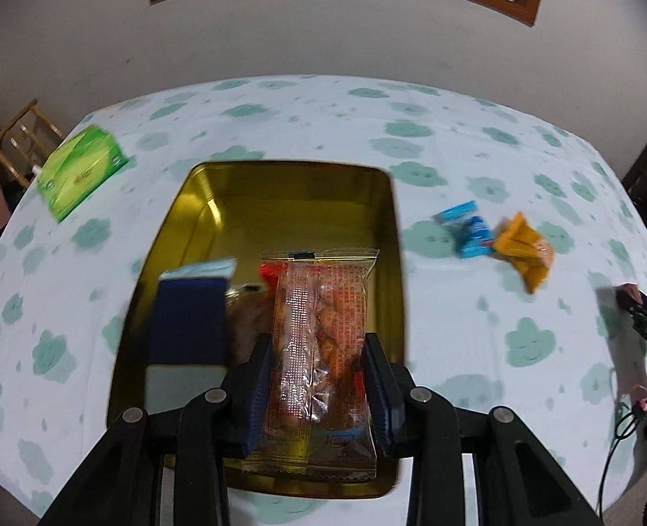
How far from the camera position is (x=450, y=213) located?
9.85 inches

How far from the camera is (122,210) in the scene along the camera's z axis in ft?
0.874

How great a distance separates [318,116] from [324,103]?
4.2 centimetres

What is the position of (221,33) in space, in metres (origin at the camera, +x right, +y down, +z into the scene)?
(-0.390, -0.895, 0.786)

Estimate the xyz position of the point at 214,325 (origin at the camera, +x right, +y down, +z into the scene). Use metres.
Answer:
(-0.066, 0.037, 0.160)

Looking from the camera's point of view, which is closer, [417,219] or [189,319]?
[189,319]

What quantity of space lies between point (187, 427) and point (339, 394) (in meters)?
0.061

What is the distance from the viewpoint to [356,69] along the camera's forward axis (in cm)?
95.6

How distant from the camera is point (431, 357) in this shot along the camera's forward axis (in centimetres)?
19.6

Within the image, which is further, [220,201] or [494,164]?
[494,164]

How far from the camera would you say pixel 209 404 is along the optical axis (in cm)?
7.0

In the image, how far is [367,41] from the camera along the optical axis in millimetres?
851

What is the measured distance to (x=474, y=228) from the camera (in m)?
0.232

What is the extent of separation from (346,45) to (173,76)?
2.408ft

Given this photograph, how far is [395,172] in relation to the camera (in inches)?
11.81

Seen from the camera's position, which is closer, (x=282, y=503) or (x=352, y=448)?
(x=352, y=448)

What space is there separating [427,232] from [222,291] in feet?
0.621

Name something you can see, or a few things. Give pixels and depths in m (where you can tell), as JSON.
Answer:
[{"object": "open gold tin", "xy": [385, 213], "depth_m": 0.230}, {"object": "orange packet", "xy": [526, 245], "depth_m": 0.222}, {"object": "blue packet", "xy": [470, 228], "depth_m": 0.236}, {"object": "dark blue box", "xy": [188, 319], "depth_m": 0.160}, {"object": "green tissue box", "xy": [82, 169]}]
